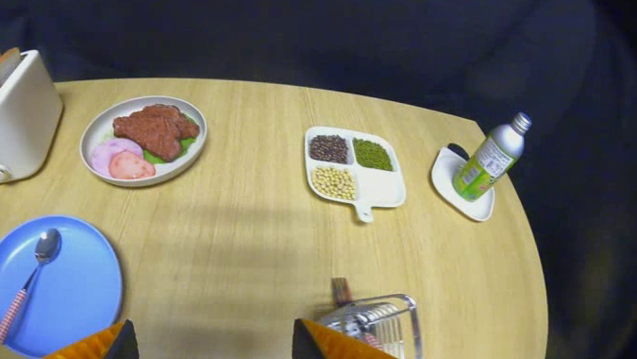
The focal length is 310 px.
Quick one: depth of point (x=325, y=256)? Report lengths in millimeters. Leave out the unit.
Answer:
369
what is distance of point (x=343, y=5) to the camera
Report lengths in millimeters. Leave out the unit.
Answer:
536
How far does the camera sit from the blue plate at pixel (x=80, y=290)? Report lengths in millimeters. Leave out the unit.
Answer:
243
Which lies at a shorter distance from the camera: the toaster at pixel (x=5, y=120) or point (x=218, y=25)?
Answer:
toaster at pixel (x=5, y=120)
